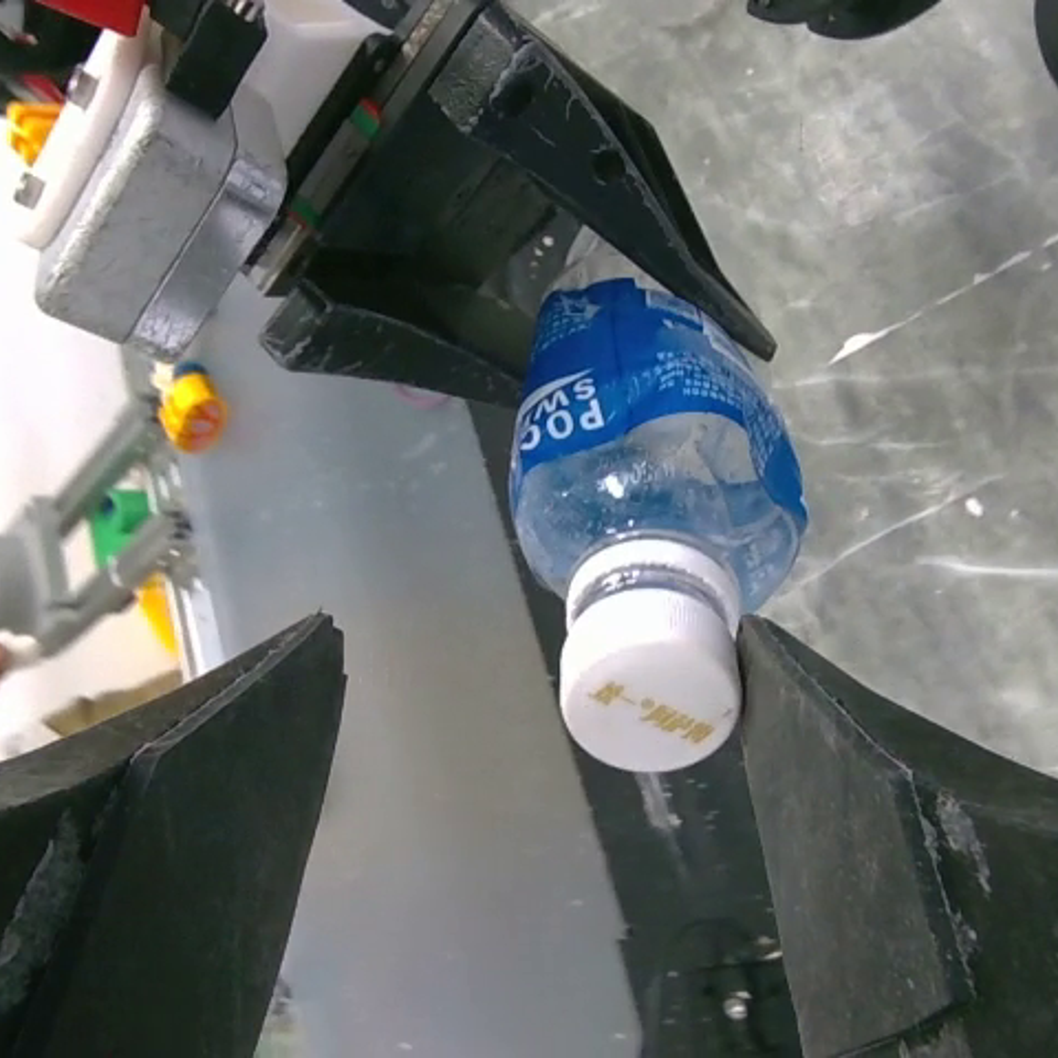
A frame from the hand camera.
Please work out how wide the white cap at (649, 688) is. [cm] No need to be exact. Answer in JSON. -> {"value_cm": 3}
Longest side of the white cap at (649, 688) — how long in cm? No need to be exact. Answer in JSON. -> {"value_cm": 4}
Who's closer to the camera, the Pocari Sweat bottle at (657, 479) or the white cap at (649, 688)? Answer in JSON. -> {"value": "white cap"}
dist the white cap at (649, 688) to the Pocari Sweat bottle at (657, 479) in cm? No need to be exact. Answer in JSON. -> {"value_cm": 5}
